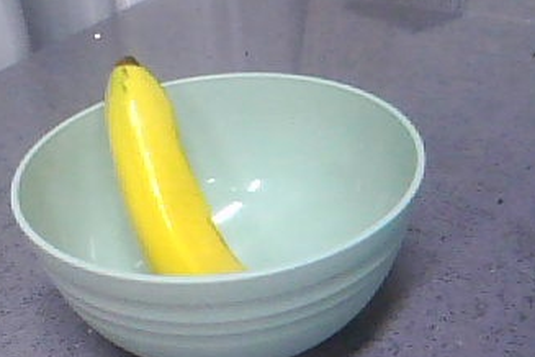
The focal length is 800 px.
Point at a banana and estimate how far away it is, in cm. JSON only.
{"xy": [170, 212], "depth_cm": 40.7}
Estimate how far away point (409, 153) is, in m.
0.38
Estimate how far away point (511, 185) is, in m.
0.53
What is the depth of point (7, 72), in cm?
71.9
